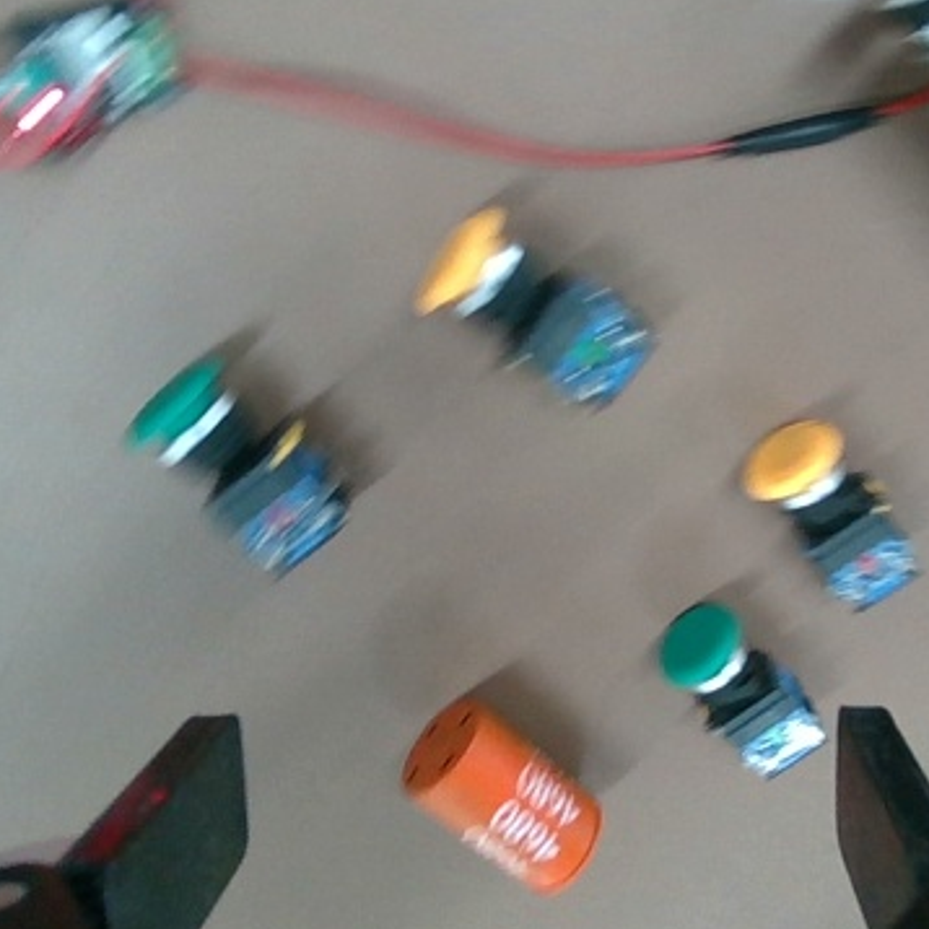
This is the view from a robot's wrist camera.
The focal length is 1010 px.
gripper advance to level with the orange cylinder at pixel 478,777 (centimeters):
23
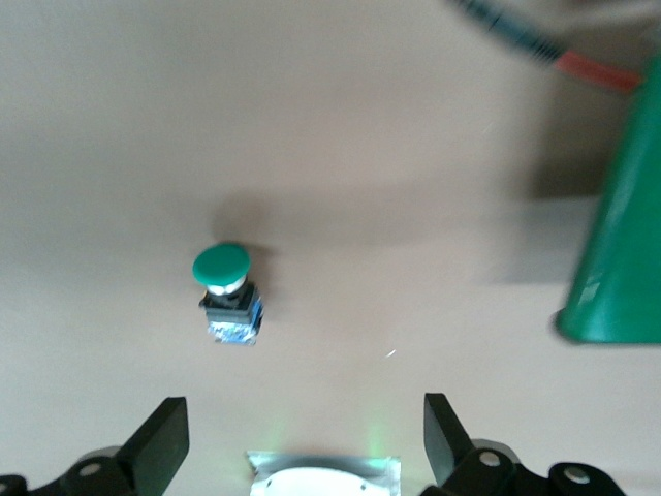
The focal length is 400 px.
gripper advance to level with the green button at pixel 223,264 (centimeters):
11
